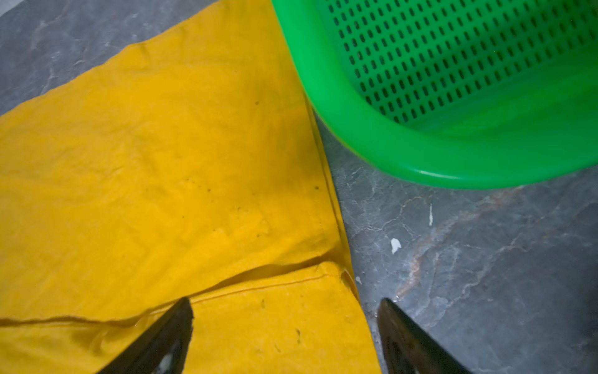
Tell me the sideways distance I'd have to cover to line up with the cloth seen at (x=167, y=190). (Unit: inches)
Left 4.7 inches.
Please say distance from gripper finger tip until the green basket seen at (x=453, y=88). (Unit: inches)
Approximately 7.1 inches.
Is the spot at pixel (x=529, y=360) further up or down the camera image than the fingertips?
Down.
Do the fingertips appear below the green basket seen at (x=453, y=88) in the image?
Yes.
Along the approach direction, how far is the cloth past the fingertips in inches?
Approximately 4.5 inches.
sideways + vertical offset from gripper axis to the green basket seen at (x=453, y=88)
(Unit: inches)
Right 4.7 inches / up 3.1 inches.
